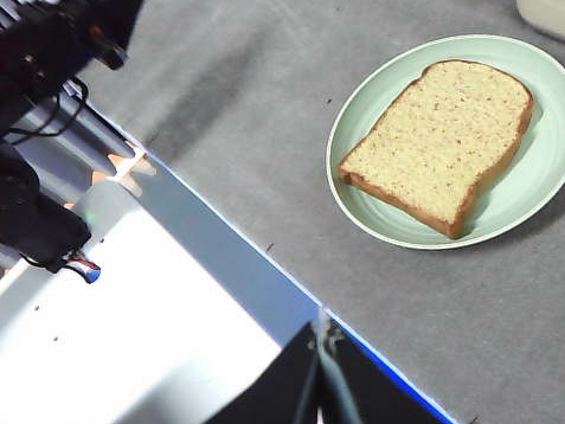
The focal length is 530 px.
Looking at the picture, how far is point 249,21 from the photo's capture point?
629 millimetres

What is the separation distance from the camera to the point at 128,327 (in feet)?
1.618

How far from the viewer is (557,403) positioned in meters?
0.317

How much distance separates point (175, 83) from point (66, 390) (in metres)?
0.347

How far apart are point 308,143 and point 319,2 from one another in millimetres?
185

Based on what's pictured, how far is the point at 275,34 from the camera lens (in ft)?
1.967

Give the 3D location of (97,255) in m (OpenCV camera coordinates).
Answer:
(-0.186, 0.044, 0.555)

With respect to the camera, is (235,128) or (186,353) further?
(235,128)

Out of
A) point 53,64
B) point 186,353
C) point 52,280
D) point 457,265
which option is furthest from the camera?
point 52,280

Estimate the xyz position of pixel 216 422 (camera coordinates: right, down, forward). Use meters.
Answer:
(-0.010, 0.033, 0.083)

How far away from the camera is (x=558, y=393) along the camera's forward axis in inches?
12.56

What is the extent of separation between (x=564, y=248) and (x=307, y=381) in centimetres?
32.0

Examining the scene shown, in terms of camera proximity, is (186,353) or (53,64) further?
(186,353)

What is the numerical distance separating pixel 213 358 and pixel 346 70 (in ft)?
0.983

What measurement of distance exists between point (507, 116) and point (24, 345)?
19.10 inches

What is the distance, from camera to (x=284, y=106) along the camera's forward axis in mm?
543

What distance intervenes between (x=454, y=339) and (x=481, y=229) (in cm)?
8.4

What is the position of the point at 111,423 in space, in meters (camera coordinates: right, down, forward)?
(-0.142, 0.177, 0.454)

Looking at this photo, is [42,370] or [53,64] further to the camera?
[42,370]

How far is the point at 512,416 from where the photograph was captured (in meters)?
0.325

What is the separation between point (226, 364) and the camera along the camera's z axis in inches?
17.25

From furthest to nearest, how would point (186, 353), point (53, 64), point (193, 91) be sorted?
point (193, 91)
point (186, 353)
point (53, 64)

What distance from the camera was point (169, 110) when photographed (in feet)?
2.020
